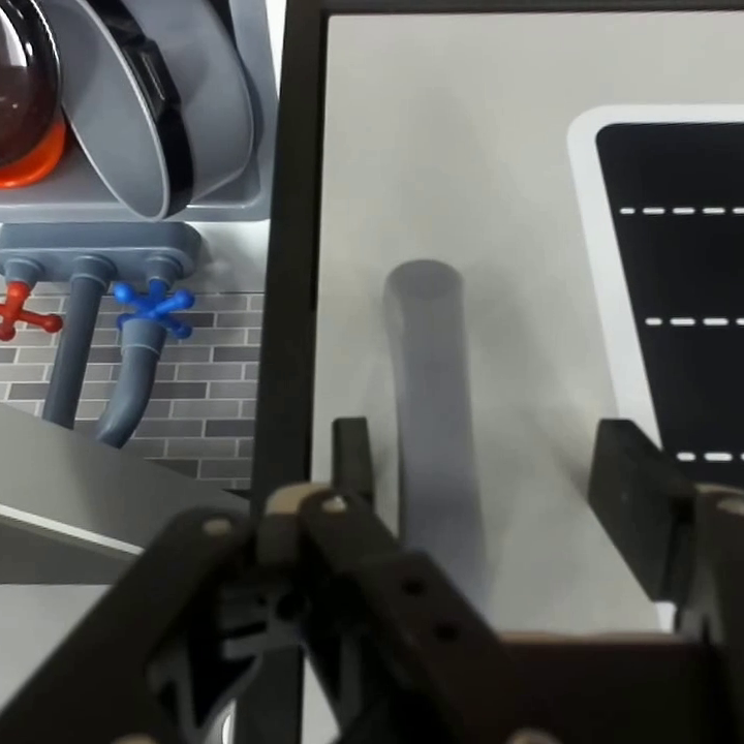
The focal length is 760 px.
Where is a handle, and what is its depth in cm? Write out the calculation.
Position in the image: (433, 393)
Endpoints: (397, 439), (472, 433)
Size in pixels = √((472 - 397)² + (439 - 433)²) = 75 px
Real size ≈ 1.5 cm
Depth = focal length × real size / size in pixels = 760 × 1.5 / 75 = 15.2 cm
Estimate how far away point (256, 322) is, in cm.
50.1
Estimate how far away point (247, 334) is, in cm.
49.8
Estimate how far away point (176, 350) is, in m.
0.495
